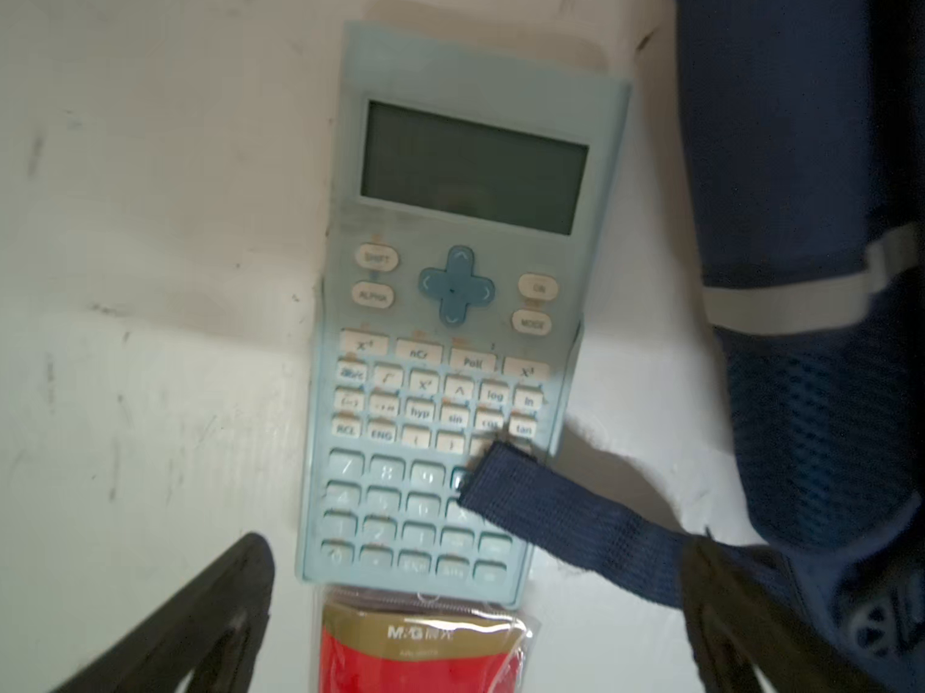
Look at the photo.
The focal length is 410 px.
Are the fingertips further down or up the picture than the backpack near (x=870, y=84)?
down

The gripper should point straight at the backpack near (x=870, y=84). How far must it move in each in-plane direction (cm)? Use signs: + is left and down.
(-9.5, -9.2)

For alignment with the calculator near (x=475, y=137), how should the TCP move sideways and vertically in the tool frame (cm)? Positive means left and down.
(+0.0, -8.0)

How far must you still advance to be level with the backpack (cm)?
5.0

